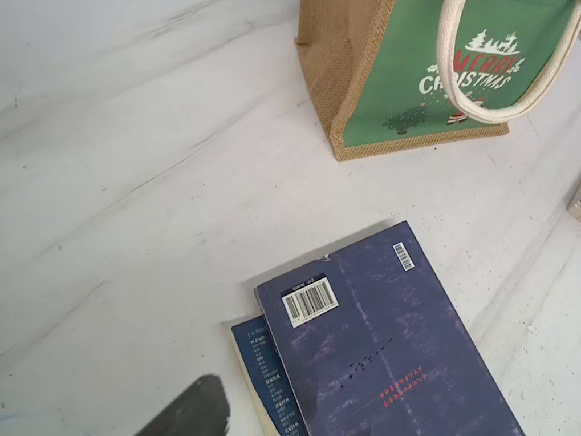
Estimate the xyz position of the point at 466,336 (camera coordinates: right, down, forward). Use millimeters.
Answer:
(149, 97, 313)

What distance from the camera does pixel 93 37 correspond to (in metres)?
0.453

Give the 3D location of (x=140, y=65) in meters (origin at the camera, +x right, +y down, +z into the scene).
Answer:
(-0.146, -0.148, 0.443)

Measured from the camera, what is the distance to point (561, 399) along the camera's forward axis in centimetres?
31.7

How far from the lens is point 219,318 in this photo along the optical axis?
335 mm

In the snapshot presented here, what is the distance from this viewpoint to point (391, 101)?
360mm

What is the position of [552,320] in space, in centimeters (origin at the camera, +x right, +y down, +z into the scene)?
(26.5, 10.2, 34.9)

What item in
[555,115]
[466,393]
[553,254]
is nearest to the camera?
[466,393]

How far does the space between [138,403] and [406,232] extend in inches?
9.02

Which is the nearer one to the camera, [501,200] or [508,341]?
[508,341]

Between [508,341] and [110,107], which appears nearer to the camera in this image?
[508,341]

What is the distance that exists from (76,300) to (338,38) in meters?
0.282

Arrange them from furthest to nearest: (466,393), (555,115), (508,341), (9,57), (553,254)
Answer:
1. (555,115)
2. (9,57)
3. (553,254)
4. (508,341)
5. (466,393)

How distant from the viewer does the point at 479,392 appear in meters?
0.294

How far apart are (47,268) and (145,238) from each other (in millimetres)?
61

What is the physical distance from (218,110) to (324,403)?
0.924 ft

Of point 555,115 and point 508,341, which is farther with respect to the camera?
point 555,115

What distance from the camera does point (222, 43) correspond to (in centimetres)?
47.2

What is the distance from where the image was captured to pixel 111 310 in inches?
13.17

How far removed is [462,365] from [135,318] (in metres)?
0.250

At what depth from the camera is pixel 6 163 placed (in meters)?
0.381

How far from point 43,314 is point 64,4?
31.1 cm

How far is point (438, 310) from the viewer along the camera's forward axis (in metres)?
0.322
